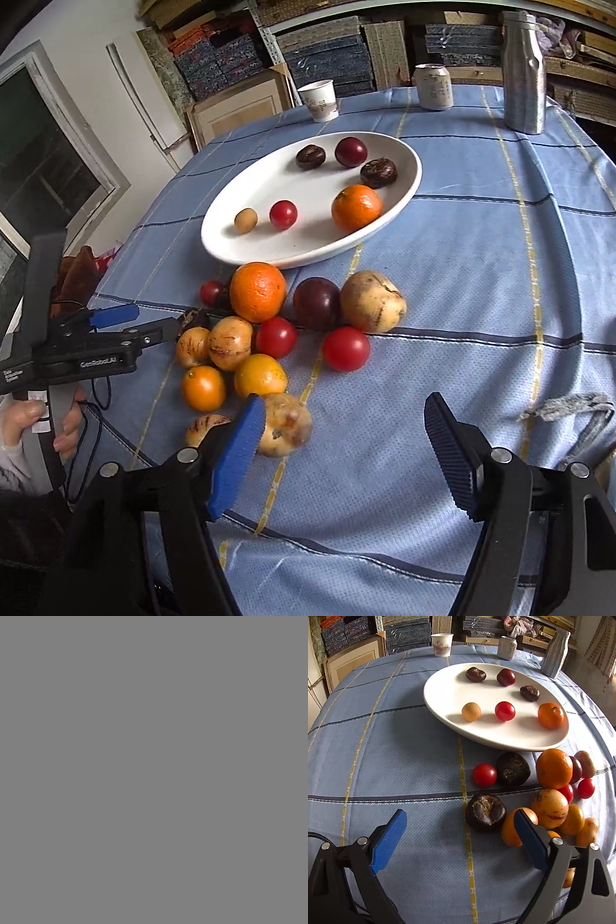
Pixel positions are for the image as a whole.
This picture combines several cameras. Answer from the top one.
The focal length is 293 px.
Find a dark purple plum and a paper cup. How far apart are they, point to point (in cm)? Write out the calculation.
Dark purple plum: at (317, 303), depth ≈ 20.4 cm
Paper cup: at (321, 100), depth ≈ 44.7 cm
Difference in the image plane ≈ 42.1 cm
Depth difference = 44.7 − 20.4 = 24.3 cm
Distance = √(difference in the image plane² + depth difference²) = √(42.1² + 24.3²) = 48.6 cm
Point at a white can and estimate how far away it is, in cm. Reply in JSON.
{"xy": [434, 86], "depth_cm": 36.6}
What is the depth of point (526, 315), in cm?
18.8
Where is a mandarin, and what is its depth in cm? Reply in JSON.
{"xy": [356, 207], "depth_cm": 23.2}
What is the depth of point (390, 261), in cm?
24.9
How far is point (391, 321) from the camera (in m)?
0.189
